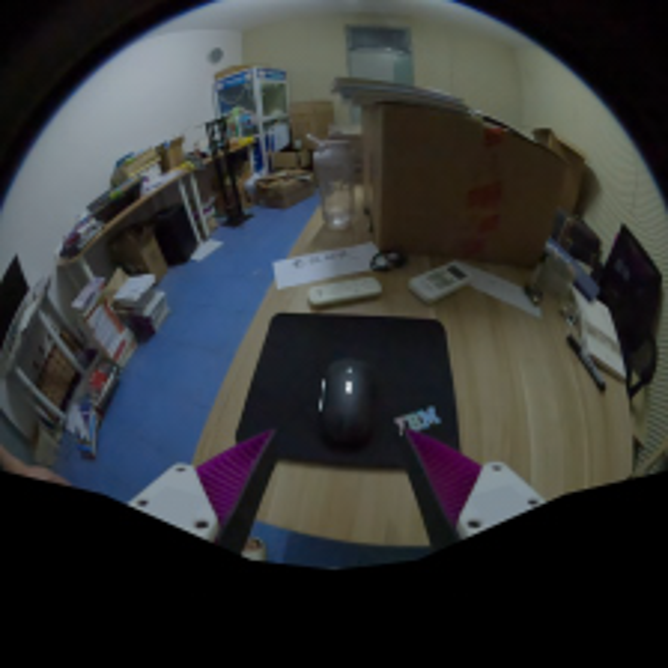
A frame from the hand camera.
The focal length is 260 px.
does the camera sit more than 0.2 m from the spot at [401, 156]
Yes
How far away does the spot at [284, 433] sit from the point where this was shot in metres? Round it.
0.28 m
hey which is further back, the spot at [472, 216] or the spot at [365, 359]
The spot at [472, 216]
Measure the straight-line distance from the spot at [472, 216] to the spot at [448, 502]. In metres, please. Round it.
0.49 m
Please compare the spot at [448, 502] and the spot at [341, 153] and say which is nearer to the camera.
The spot at [448, 502]
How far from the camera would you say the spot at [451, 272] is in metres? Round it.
0.43 m
